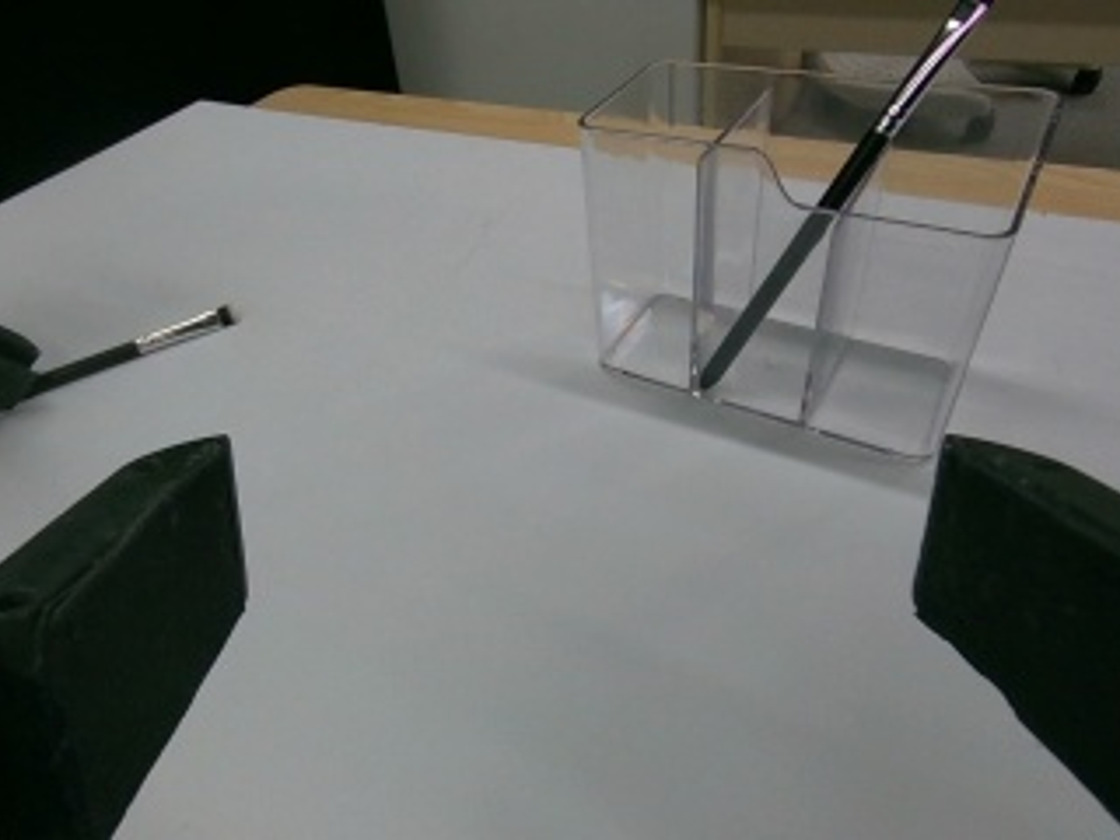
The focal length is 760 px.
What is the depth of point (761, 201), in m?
0.221
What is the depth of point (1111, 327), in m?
0.287
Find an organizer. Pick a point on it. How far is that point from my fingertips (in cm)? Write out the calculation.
Where the fingertips would meet: pixel (569, 477), depth ≈ 11.2 cm
Organizer: pixel (715, 225), depth ≈ 23.6 cm
Forward = object depth - fingertip depth = 23.6 - 11.2 = 12.4 cm
Right of the fingertips ≈ 5.6 cm
Down from the fingertips ≈ -6.9 cm
Total distance = √(forward² + right² + down²) = √(12.4² + 5.6² + (-6.9)²) = 15.3 cm
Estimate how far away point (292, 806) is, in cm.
19.8
